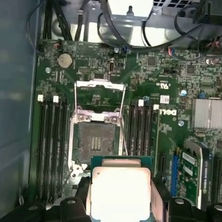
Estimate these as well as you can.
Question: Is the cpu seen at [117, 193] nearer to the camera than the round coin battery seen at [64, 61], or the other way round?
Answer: the cpu

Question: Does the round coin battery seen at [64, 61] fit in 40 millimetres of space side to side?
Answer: yes

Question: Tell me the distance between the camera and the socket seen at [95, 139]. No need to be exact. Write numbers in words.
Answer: two hundred ninety-seven millimetres

